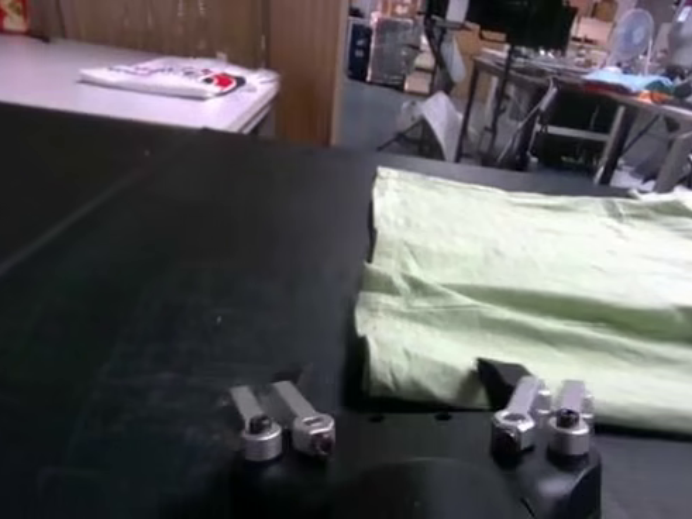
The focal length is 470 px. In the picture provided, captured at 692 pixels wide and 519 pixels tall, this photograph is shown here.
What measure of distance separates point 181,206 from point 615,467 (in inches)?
13.83

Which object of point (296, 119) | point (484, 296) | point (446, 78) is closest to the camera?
point (484, 296)

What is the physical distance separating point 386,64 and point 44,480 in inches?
266.77

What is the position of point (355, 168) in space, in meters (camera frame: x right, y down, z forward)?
(0.012, -0.103, 0.528)

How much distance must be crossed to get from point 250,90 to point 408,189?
0.51 metres

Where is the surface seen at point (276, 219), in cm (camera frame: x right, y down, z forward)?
(-5.7, -3.4, 39.4)

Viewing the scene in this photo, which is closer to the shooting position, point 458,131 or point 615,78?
point 615,78

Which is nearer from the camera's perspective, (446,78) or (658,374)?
(658,374)

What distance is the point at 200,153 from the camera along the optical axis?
0.51 meters

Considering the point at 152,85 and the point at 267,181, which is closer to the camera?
the point at 267,181

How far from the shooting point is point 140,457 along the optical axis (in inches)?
7.34

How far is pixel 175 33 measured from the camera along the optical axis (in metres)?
1.26

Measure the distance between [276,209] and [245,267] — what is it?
10.3cm

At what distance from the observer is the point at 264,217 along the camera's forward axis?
15.49 inches

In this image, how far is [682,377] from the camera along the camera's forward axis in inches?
9.97

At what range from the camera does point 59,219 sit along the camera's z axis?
35.0cm

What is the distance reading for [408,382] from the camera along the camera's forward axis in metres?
0.23

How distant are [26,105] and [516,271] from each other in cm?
60.8

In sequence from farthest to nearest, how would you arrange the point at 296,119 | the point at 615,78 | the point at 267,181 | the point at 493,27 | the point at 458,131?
the point at 458,131 → the point at 493,27 → the point at 615,78 → the point at 296,119 → the point at 267,181

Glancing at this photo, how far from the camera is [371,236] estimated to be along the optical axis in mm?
383

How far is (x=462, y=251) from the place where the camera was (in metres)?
0.37

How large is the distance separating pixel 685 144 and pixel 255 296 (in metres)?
1.86

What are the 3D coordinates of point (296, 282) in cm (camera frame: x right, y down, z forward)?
(-3.2, 1.5, 31.1)
